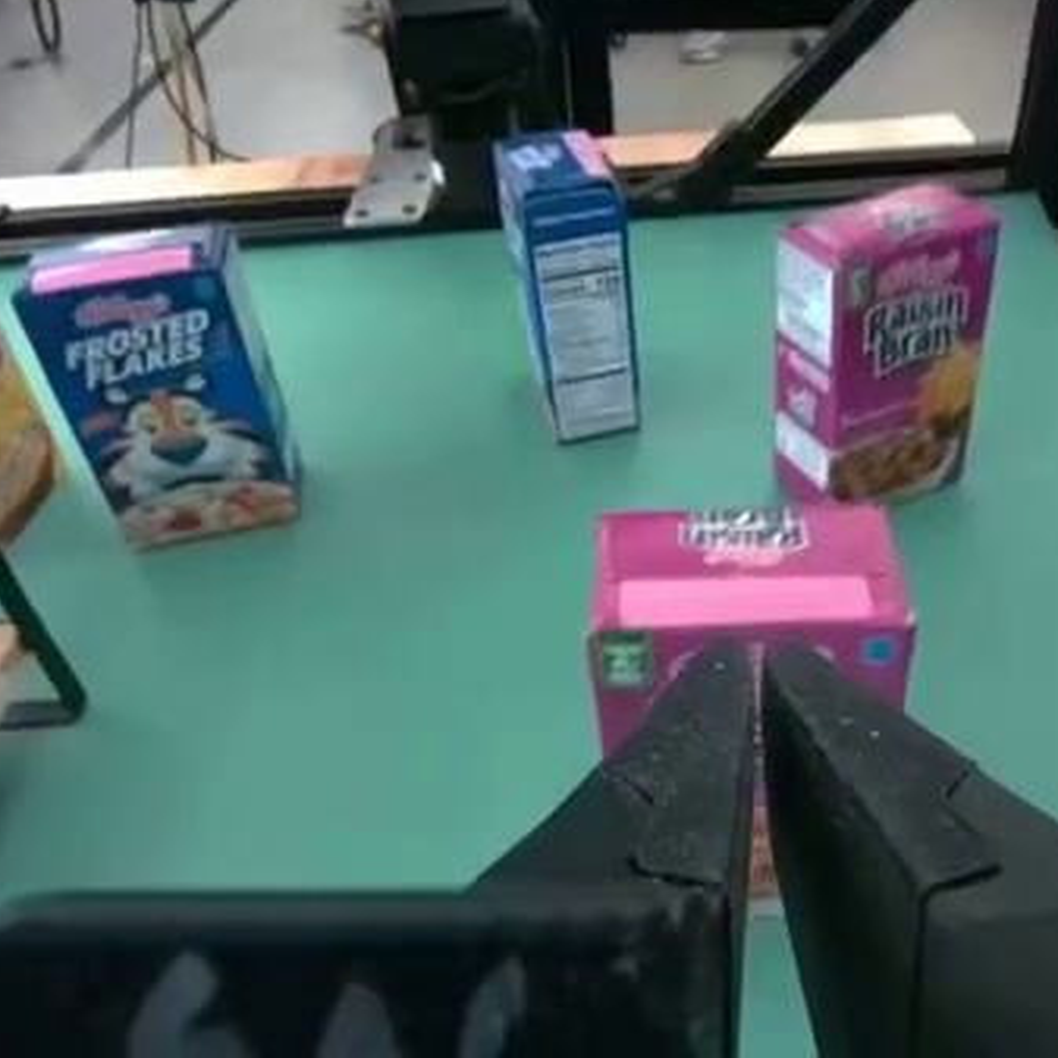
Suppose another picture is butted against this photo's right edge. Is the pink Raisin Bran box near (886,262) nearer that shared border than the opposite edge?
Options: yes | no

yes

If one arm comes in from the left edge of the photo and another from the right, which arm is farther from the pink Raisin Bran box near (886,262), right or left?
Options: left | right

left

